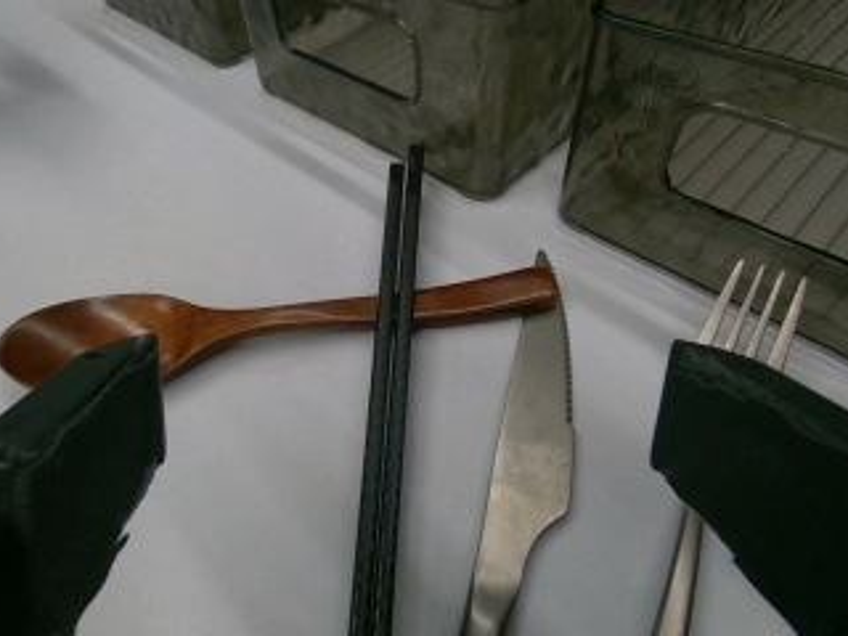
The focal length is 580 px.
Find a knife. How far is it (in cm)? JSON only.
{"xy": [531, 483], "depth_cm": 15.3}
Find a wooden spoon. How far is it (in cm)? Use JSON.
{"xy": [86, 324], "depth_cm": 19.2}
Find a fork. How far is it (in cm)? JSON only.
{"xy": [674, 602], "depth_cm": 13.3}
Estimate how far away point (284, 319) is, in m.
0.188
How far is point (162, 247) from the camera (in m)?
0.234
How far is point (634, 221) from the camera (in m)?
0.188
